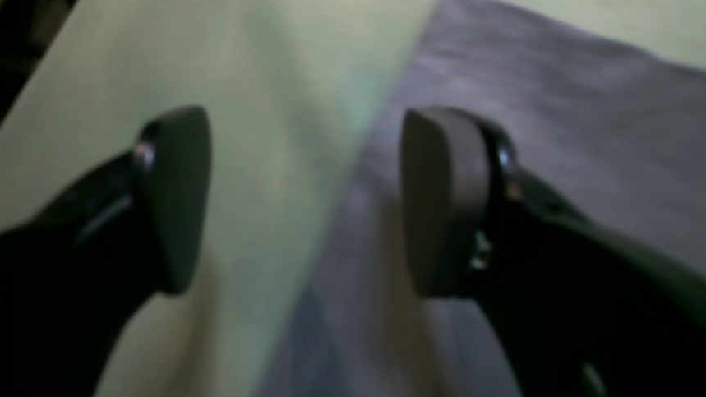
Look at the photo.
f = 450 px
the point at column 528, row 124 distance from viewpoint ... 158 millimetres
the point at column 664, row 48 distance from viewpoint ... 156 millimetres
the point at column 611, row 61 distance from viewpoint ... 158 millimetres
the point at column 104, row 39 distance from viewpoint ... 214 millimetres
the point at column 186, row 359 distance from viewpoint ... 163 millimetres
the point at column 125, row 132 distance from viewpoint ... 198 millimetres
